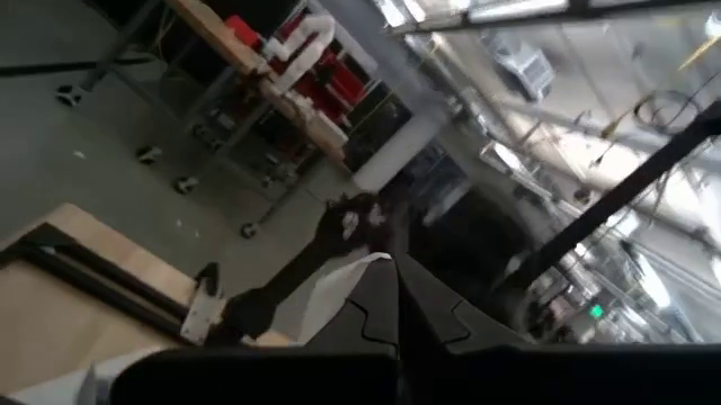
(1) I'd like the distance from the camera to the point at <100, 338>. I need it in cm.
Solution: 58.3 centimetres.
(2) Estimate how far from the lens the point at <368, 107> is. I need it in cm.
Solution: 452.1 centimetres.
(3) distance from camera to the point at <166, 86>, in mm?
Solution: 3007 millimetres.
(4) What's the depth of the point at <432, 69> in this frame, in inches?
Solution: 174.4 inches.
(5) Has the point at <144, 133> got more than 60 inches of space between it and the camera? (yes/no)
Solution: Yes.
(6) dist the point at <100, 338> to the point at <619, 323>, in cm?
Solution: 466.1 centimetres.
